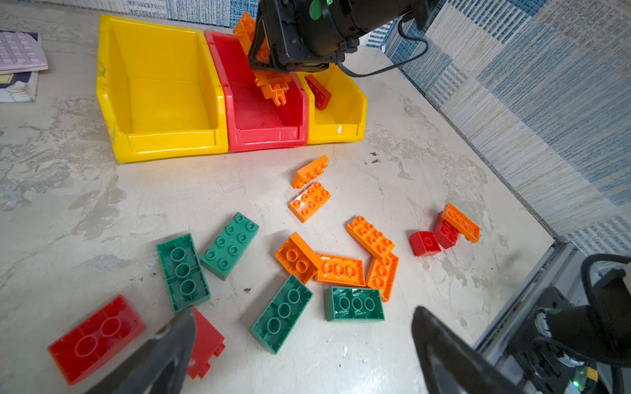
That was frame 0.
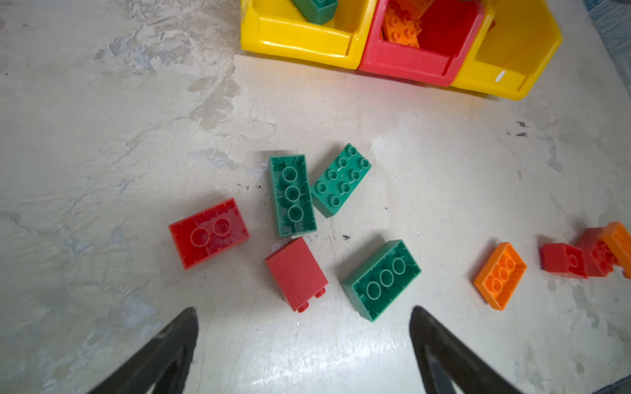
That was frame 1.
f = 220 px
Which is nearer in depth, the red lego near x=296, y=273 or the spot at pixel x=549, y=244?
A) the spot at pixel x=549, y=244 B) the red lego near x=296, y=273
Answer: B)
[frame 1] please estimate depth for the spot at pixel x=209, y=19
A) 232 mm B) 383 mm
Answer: A)
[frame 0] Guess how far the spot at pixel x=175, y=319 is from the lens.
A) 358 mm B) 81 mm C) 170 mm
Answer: B)
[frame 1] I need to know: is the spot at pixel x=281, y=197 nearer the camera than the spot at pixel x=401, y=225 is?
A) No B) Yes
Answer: B)
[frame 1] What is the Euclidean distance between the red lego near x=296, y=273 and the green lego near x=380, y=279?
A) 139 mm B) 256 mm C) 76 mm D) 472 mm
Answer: C)
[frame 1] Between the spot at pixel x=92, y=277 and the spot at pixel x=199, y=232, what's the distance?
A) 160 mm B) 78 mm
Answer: B)
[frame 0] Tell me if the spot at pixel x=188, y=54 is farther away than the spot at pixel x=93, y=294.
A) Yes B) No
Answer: A)
